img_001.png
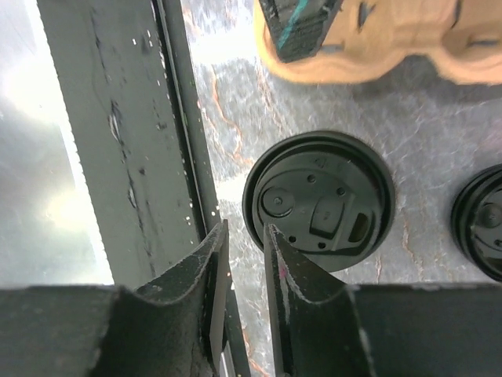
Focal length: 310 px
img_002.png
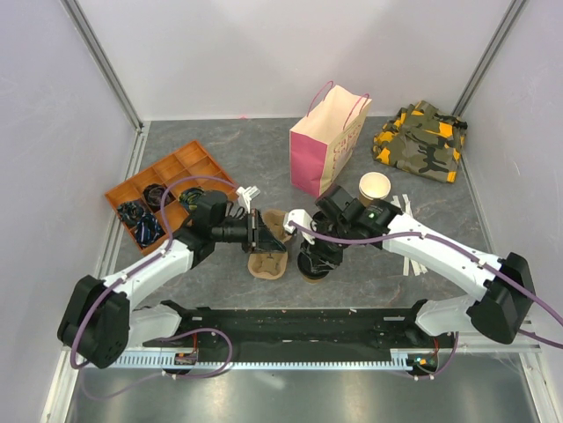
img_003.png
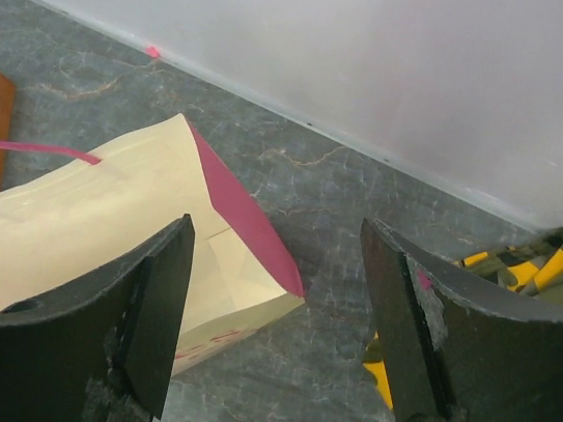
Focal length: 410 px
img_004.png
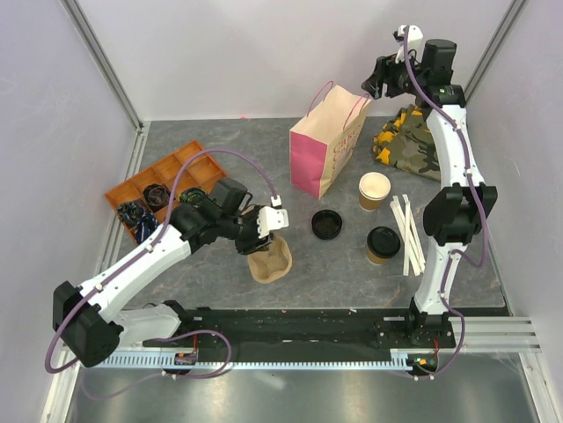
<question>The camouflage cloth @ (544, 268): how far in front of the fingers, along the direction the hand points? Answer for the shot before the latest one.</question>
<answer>In the gripper's forward direction, the gap from the tips to the camouflage cloth @ (544, 268) measures 0.106 meters.</answer>
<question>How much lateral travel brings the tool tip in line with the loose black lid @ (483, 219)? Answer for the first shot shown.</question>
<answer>The sideways correction needed to align the end effector with the loose black lid @ (483, 219) is 0.176 meters right.</answer>
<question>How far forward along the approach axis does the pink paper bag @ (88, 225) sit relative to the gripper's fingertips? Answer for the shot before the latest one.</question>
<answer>Projected onto the approach axis, the distance from the fingertips to the pink paper bag @ (88, 225) comes to 0.067 meters.</answer>
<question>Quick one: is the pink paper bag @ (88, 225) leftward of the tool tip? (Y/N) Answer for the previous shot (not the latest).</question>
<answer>Y</answer>
